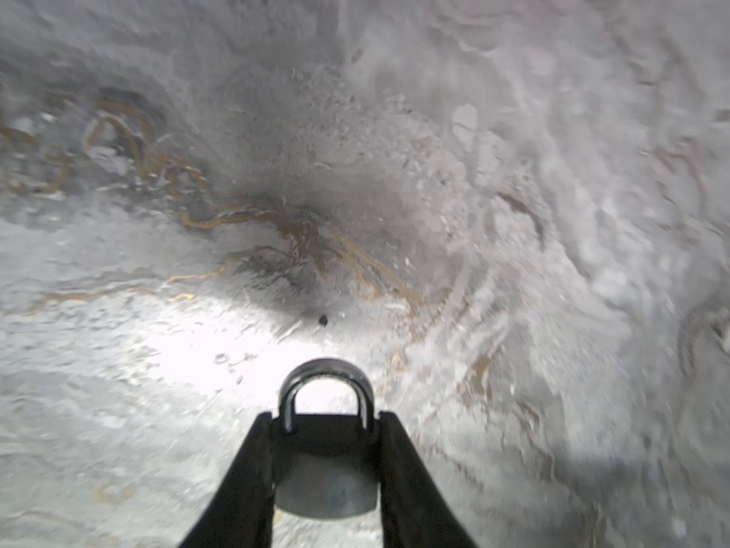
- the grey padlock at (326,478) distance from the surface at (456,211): 11 cm
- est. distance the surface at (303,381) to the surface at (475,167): 11 cm
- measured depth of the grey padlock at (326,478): 9 cm
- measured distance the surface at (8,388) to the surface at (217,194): 10 cm
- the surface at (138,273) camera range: 10 cm
